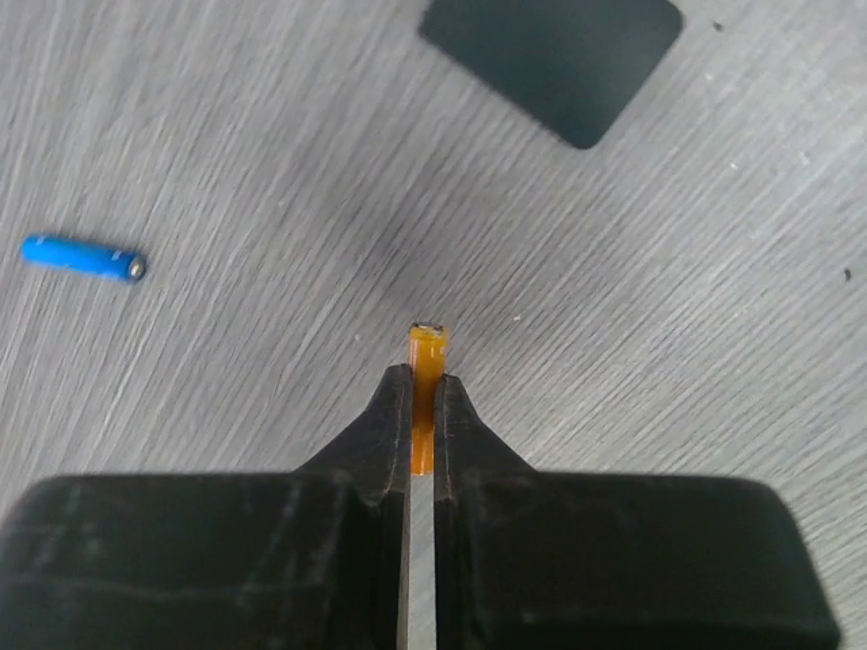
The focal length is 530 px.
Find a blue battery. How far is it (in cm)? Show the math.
Position in the image: (44, 249)
Edges: (23, 245), (145, 270)
Size in pixels = √((145 − 23)² + (270 − 245)²) = 125 px
True size ≈ 4.5 cm
Depth = focal length × true size / size in pixels = 530 × 4.5 / 125 = 19.1 cm
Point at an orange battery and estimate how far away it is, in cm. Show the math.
Position in the image: (428, 339)
Edges: (422, 473), (429, 326)
Size in pixels = √((429 − 422)² + (473 − 326)²) = 147 px
True size ≈ 4.1 cm
Depth = focal length × true size / size in pixels = 530 × 4.1 / 147 = 14.8 cm
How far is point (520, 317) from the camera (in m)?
0.161
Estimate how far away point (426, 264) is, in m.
0.163
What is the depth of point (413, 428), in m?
0.146
